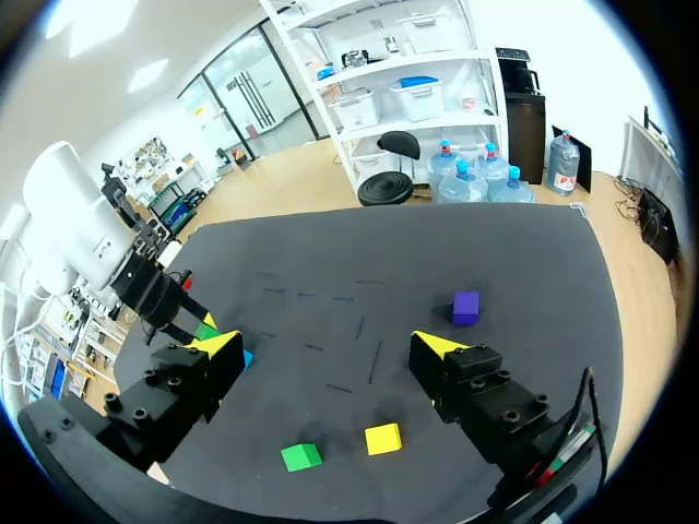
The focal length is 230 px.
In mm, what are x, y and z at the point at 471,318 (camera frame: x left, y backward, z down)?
(-158, -227, 74)

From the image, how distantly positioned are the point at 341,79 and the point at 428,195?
91.2 cm

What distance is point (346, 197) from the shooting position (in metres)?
1.921

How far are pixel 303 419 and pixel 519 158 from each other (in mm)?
1696

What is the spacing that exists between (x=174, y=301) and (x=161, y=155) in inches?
177.19

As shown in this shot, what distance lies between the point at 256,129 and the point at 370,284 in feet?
13.454

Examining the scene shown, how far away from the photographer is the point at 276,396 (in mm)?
267

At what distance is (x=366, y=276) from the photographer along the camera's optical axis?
0.352 metres

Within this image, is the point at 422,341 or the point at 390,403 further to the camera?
the point at 390,403

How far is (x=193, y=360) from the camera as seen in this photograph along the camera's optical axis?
0.064m

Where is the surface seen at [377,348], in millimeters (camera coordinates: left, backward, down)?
(-53, -268, 118)

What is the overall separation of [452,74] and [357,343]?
5.752ft

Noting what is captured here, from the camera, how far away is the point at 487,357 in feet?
0.204

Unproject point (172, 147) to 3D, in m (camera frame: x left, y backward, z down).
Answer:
(3.050, -3.202, -1.999)

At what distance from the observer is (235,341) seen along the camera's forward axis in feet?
0.322

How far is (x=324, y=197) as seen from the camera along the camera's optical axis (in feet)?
6.780

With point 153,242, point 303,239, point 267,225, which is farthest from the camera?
point 153,242

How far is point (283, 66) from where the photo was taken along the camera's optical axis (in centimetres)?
244.6

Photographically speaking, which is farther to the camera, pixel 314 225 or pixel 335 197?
pixel 335 197

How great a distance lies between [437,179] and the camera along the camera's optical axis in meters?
1.094

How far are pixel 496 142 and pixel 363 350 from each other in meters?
1.435

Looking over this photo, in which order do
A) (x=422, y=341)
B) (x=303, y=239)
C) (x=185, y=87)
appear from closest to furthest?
(x=422, y=341) → (x=303, y=239) → (x=185, y=87)

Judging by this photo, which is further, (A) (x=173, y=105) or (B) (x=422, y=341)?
(A) (x=173, y=105)
